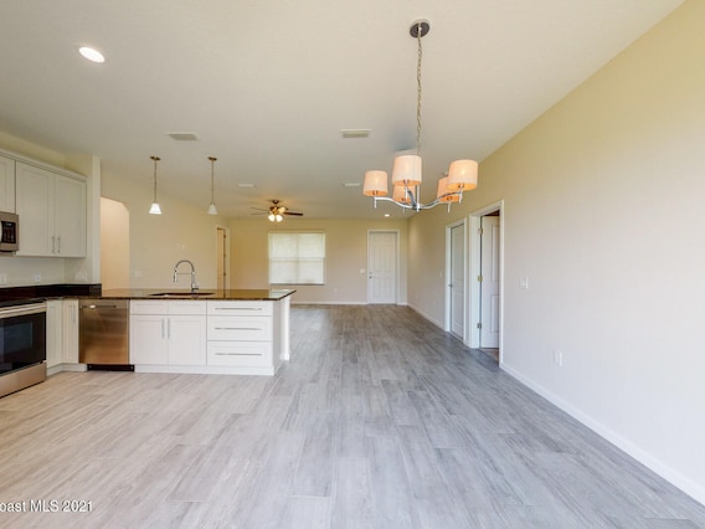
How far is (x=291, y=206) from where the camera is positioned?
740cm

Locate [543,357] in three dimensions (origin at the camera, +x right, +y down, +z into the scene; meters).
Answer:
(1.87, 0.91, 3.10)

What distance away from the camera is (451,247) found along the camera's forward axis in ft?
19.2

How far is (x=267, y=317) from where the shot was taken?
3.51 metres

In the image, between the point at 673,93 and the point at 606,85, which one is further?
the point at 606,85

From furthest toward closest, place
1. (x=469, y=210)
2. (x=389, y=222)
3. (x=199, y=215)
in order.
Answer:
(x=389, y=222) > (x=199, y=215) > (x=469, y=210)

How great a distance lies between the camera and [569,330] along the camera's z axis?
9.04 feet

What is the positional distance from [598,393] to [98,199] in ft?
19.4

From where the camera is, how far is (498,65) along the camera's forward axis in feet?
7.47

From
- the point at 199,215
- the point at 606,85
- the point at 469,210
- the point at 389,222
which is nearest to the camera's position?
the point at 606,85

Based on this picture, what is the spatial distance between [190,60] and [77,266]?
3.45 meters

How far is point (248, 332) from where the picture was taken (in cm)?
352

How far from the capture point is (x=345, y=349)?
4.64m

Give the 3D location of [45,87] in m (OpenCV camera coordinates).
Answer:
(-2.60, -1.49, 2.42)

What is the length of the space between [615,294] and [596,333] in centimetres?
36

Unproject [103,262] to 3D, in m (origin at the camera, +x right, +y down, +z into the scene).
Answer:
(-4.44, -0.03, 5.16)

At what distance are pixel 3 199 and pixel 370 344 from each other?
15.8ft

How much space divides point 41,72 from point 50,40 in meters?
0.52

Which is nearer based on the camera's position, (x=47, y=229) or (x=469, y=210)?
(x=47, y=229)

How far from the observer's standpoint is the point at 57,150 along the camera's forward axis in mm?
3779

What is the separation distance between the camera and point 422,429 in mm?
2441

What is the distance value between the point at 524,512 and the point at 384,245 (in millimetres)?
8099

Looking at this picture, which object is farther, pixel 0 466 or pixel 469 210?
pixel 469 210
